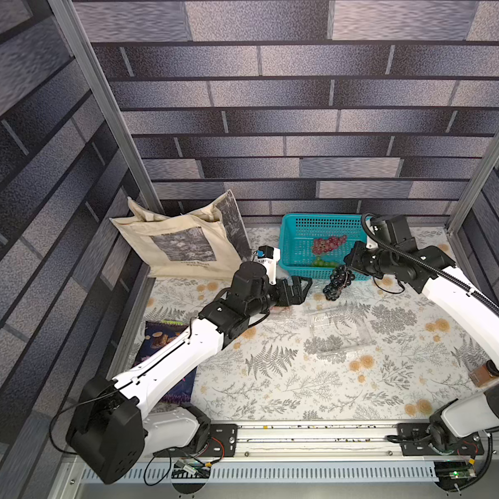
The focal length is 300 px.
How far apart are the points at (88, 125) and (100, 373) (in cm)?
69.6
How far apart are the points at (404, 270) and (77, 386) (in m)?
0.853
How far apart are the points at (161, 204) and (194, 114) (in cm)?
42.3
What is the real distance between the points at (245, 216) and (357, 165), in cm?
48.4
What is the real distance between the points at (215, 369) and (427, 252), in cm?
66.4
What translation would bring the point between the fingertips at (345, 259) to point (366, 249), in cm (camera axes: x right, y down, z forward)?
3.4, -2.5, -9.4
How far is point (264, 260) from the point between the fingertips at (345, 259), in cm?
22.7
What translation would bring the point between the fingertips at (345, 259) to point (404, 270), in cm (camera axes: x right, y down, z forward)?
6.4, 1.6, -25.2
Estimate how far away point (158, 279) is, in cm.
107.2
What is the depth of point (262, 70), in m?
0.835
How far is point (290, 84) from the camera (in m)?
0.865
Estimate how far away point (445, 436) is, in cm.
66.6
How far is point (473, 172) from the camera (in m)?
1.080
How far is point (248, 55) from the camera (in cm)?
80.6
